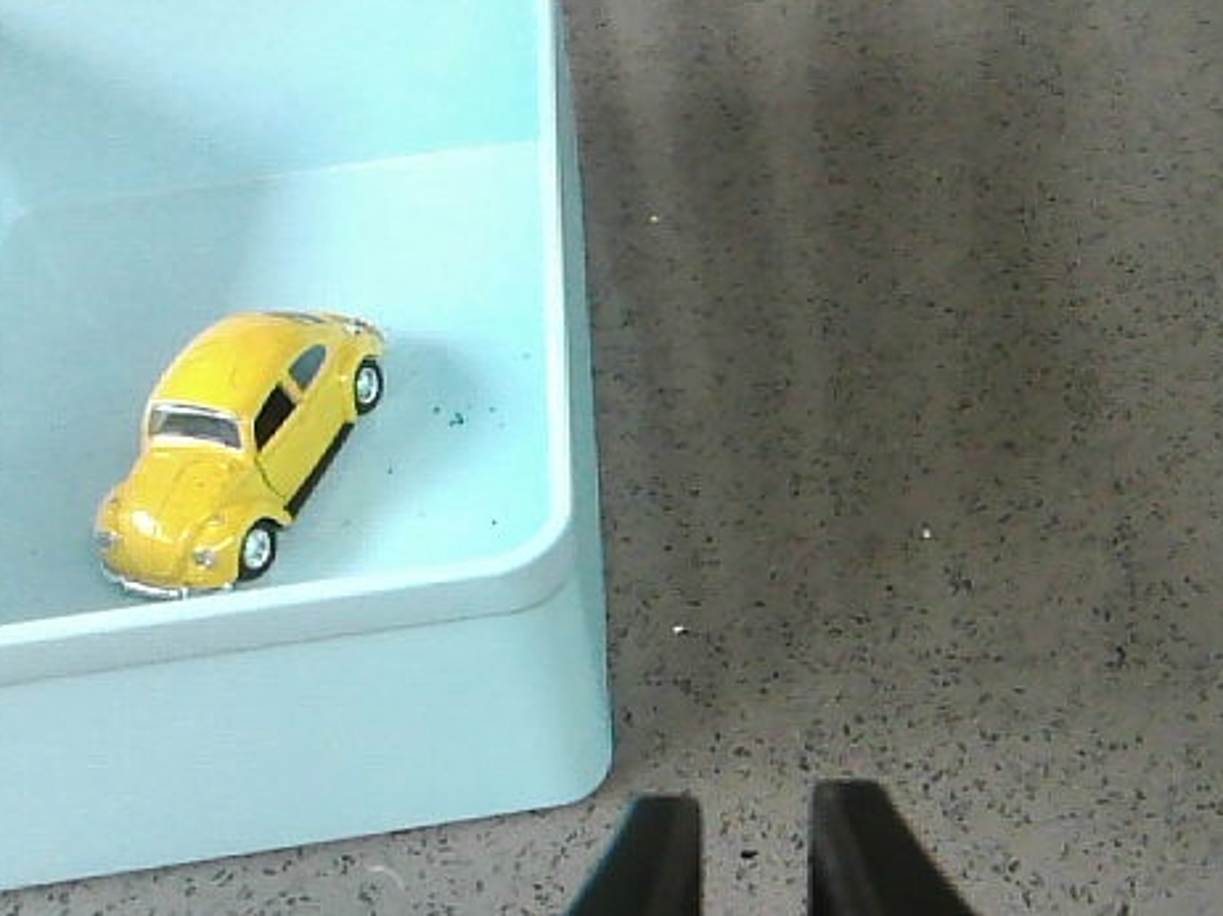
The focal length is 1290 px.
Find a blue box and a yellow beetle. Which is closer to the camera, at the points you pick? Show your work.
Blue box: at (178, 144), depth ≈ 49.5 cm
Yellow beetle: at (260, 401), depth ≈ 37.1 cm
Compare the depths: 37.1 < 49.5
Closer to the camera: yellow beetle
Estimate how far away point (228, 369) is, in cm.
37.2
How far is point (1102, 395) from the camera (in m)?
0.401
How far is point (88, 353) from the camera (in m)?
0.446
